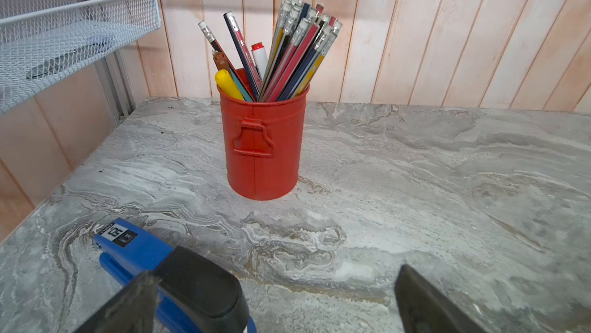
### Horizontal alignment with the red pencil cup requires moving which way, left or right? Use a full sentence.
To reach the red pencil cup, the hand has to go left.

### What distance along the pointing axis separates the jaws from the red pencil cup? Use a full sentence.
Looking down the gripper's axis, the fingertips are behind the red pencil cup by 13.9cm.

